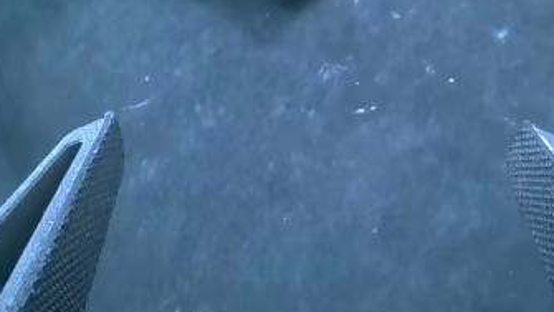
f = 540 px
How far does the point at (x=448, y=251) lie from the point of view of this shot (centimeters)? 21.3 cm
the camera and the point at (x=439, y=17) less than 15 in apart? yes
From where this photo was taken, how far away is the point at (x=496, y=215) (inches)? 8.4 in
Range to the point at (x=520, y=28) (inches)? 9.6 in
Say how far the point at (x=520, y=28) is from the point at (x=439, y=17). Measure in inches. 1.5 in
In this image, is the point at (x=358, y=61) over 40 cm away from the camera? no
